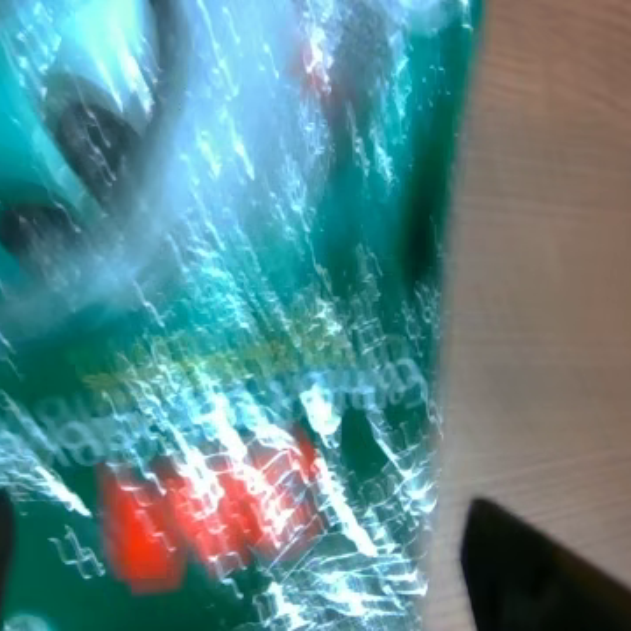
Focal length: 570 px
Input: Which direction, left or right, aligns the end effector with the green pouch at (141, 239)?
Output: left
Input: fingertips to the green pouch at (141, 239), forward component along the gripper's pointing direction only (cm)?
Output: 5.0 cm
